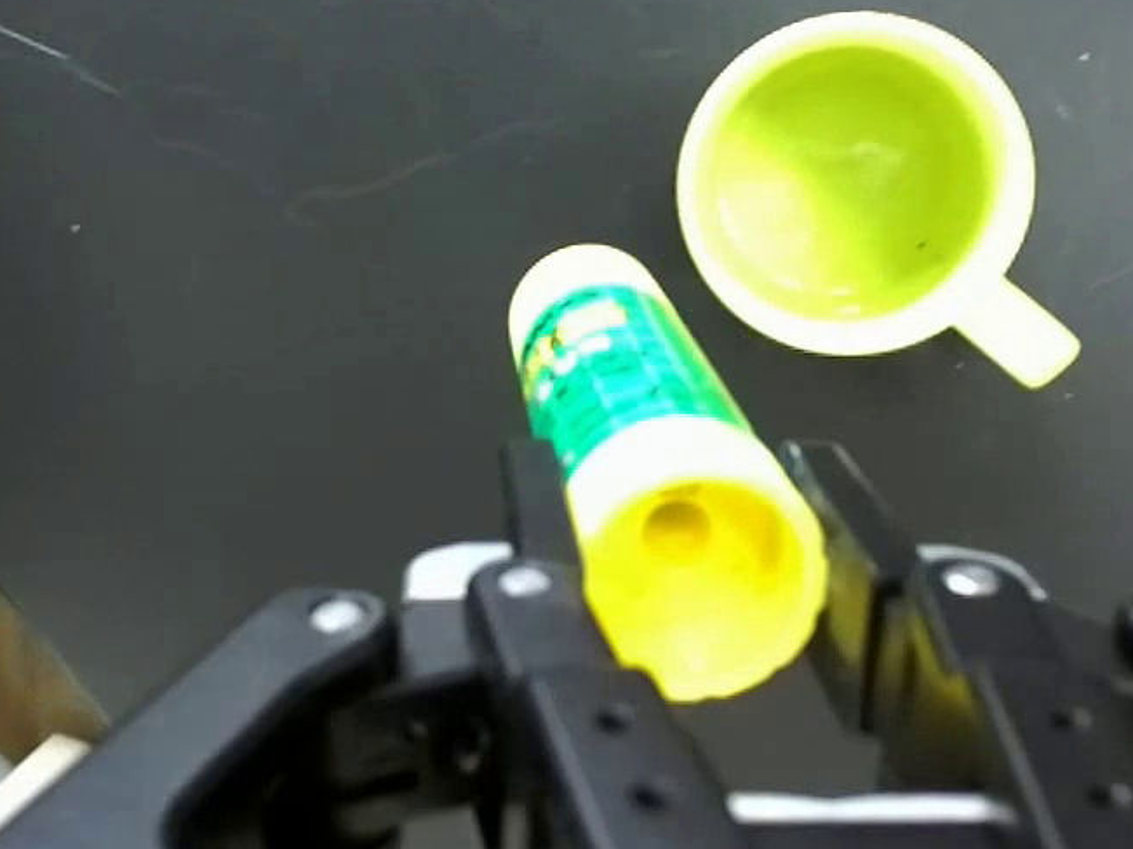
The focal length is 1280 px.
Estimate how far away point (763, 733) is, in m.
0.46
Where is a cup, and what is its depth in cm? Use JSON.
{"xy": [855, 176], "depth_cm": 40.9}
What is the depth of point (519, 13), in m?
0.43
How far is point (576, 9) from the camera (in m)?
0.43
